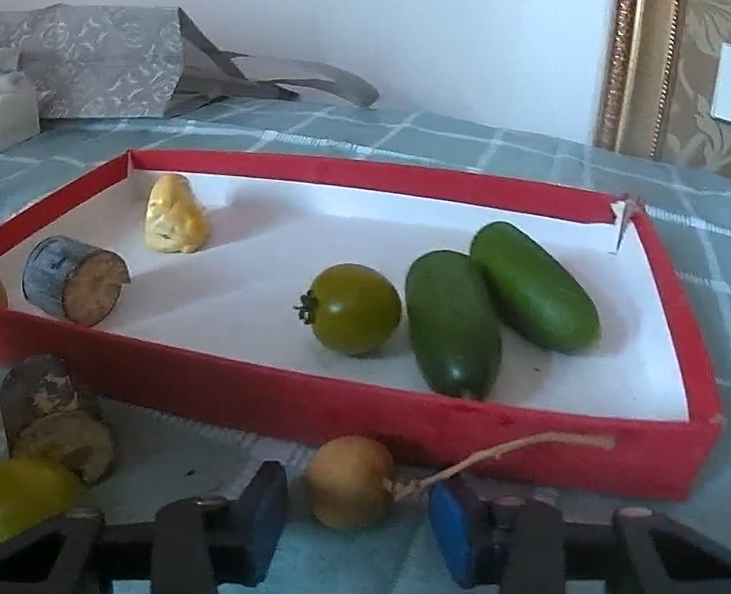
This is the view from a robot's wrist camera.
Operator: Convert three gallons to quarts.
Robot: 12 quarts
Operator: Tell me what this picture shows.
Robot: A gripper's dark fingers are near a small round brown item with a long stem, in front of a shallow red-rimmed box holding green and yellow produce and a short piece of wood.
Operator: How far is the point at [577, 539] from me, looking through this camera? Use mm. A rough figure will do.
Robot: 84 millimeters.
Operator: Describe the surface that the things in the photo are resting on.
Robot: They are on a surface covered with a blue-green cloth with a pattern of white lines.
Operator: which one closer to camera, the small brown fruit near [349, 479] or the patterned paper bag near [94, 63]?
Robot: The small brown fruit.
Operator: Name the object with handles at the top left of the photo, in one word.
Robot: Bag
